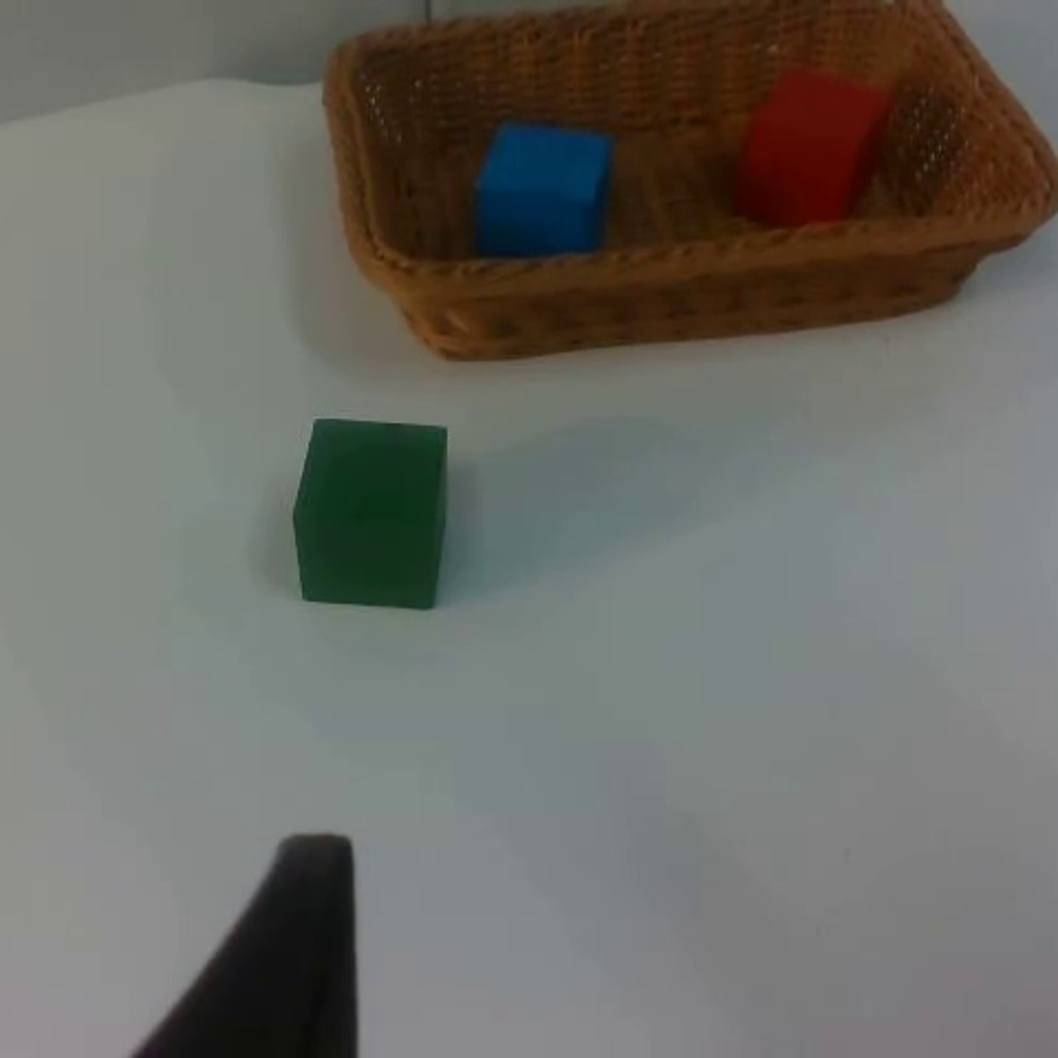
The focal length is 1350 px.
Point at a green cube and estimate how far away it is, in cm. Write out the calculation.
Position in the image: (371, 501)
Edge pixels: (363, 602), (376, 424)
Apparent span = √((376 − 363)² + (602 − 424)²) = 178 px
True span ≈ 6.6 cm
Depth = focal length × true span / apparent span = 1350 × 6.6 / 178 = 50.1 cm
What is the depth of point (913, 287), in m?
0.575
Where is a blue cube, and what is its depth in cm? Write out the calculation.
Position in the image: (543, 186)
Edge pixels: (477, 187), (606, 197)
Apparent span = √((606 − 477)² + (197 − 187)²) = 129 px
True span ≈ 5.5 cm
Depth = focal length × true span / apparent span = 1350 × 5.5 / 129 = 57.6 cm
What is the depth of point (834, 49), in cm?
66.1
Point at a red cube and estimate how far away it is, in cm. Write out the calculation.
Position in the image: (812, 142)
Edge pixels: (747, 136), (873, 168)
Apparent span = √((873 − 747)² + (168 − 136)²) = 130 px
True span ≈ 5.8 cm
Depth = focal length × true span / apparent span = 1350 × 5.8 / 130 = 60.2 cm
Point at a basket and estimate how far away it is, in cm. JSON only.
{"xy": [664, 76], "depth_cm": 66.0}
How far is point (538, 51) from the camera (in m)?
0.648
